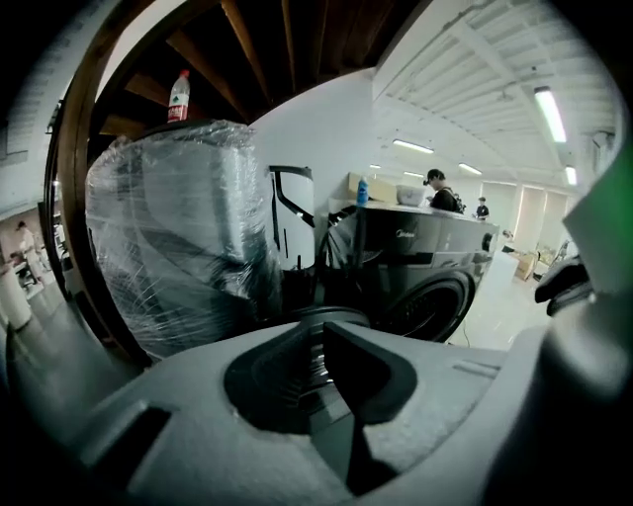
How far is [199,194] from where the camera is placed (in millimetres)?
273

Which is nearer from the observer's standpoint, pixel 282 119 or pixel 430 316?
pixel 430 316

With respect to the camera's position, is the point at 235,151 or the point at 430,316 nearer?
the point at 235,151

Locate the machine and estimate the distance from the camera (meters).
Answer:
(425, 258), 0.327 meters

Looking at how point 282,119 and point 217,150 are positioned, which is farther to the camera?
point 282,119

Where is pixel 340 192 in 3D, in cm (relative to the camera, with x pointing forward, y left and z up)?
(162.3, -26.4, 64.8)

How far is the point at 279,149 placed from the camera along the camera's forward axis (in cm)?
135.0

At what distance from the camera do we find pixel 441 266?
1.107 feet

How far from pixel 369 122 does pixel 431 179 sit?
1080 mm

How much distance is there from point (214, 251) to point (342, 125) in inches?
69.80

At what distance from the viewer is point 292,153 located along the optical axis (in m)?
1.384

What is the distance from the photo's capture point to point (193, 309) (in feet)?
1.055

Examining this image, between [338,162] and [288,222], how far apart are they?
95.7 centimetres

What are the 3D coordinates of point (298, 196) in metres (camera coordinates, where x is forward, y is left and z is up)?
(1.088, 0.145, 0.402)

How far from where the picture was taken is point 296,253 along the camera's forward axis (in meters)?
1.196

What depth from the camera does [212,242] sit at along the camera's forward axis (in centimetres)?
31.9

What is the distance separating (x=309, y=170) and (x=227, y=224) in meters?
0.998

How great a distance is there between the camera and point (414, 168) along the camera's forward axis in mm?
3925
